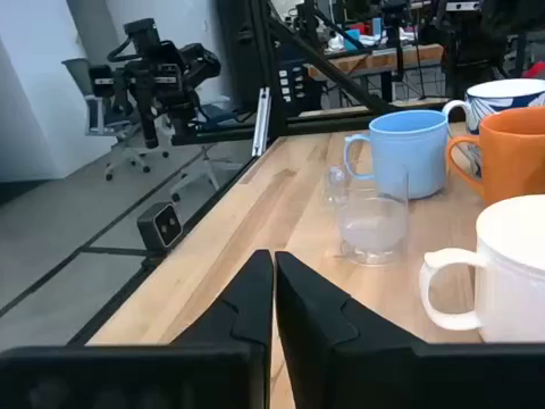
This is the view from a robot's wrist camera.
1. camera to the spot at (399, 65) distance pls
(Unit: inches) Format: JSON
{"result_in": 64.5}
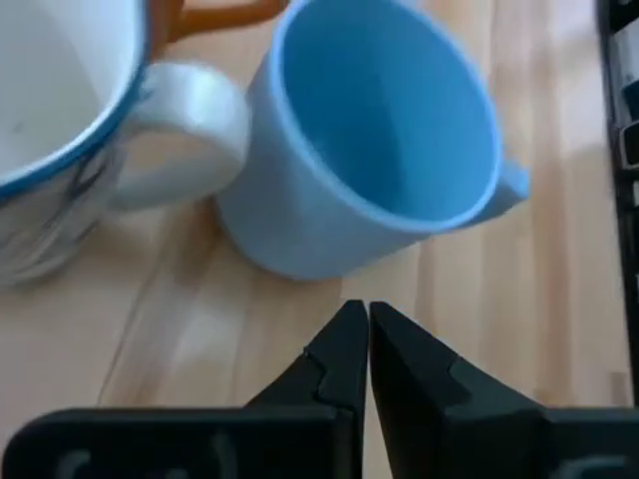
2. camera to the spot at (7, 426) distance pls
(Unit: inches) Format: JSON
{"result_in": 5.6}
